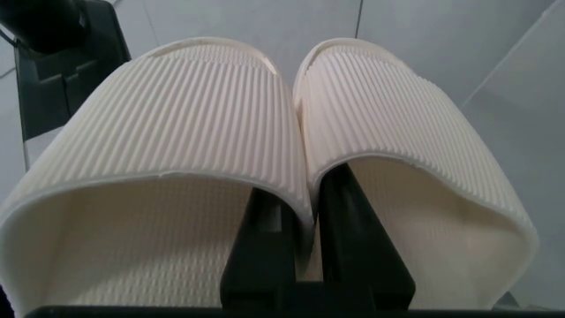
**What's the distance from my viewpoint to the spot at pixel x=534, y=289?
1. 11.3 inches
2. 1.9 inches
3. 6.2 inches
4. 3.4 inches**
1. 11.3 inches

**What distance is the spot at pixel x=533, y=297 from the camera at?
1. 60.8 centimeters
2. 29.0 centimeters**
2. 29.0 centimeters

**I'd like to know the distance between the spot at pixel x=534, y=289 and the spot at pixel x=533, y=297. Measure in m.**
0.010 meters.

